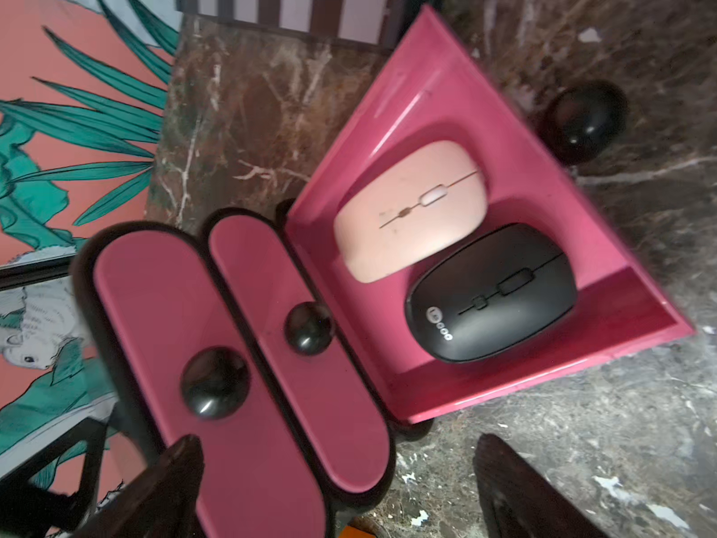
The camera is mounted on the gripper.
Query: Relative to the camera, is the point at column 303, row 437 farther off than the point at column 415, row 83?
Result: No.
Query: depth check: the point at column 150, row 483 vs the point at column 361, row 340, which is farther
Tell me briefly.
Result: The point at column 361, row 340, by depth.
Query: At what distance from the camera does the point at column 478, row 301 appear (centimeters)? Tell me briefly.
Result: Around 17.3 cm.
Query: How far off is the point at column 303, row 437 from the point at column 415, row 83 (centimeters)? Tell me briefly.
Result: I get 20.0 cm.
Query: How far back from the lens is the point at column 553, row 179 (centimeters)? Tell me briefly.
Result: The depth is 16.8 cm.
